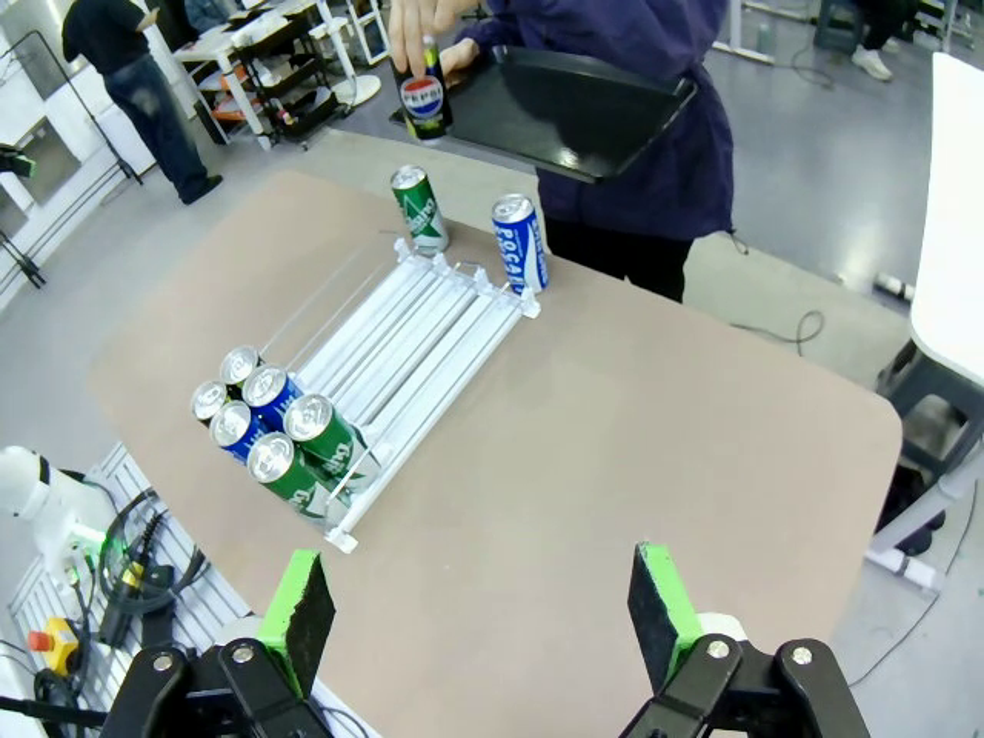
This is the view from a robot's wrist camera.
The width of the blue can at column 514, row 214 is 0.052m.
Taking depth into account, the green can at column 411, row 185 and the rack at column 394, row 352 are 0.223m apart.
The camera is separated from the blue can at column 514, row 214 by 0.622m.
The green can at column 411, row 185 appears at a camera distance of 0.700m.
